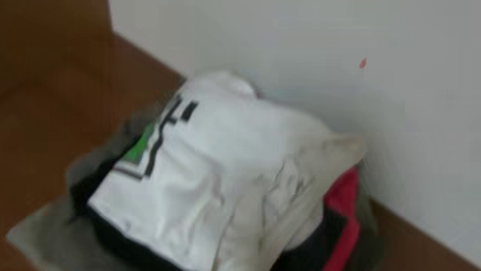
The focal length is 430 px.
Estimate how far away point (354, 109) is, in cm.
47.1
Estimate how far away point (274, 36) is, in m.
0.462
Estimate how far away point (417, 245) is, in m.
0.532
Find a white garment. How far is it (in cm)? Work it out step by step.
Position in the image: (213, 192)
Opposite edges: (168, 259), (282, 106)
Apparent span = √((282 - 168)² + (259 - 106)²) = 191 px
Real span ≈ 18.1 cm
Depth = focal length · real span / apparent span = 430 · 18.1 / 191 = 40.7 cm
